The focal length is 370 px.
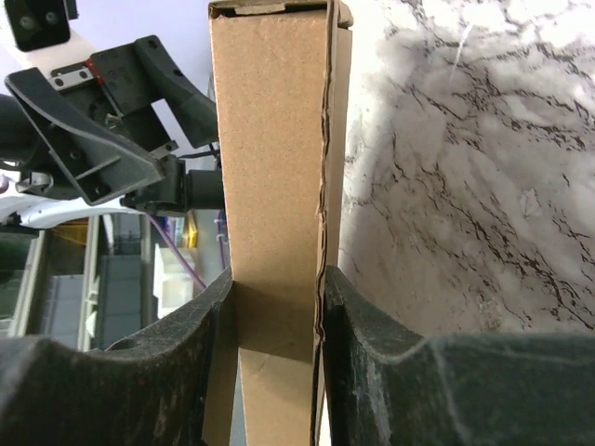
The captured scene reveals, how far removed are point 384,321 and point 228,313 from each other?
3.9 centimetres

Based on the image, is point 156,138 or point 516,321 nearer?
point 516,321

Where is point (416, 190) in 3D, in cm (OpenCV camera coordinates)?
(6.3, -1.8, 19.8)

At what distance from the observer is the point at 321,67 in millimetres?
83

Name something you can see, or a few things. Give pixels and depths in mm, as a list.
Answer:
- box (279, 158): 95 mm

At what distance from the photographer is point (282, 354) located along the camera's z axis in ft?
0.410

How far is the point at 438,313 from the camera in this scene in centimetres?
18.5

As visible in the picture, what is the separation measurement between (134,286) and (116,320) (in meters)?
0.226

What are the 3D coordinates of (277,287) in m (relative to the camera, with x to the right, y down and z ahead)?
(-0.007, 0.020, 0.114)

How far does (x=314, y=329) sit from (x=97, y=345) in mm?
2369

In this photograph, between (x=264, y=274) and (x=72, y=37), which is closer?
(x=264, y=274)

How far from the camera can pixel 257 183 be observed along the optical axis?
3.93 inches

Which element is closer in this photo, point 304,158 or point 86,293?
point 304,158

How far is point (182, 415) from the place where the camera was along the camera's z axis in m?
0.062

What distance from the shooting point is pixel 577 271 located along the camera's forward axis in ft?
0.409

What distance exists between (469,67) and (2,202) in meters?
0.534

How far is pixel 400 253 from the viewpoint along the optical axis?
211 mm

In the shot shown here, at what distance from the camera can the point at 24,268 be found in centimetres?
230.1
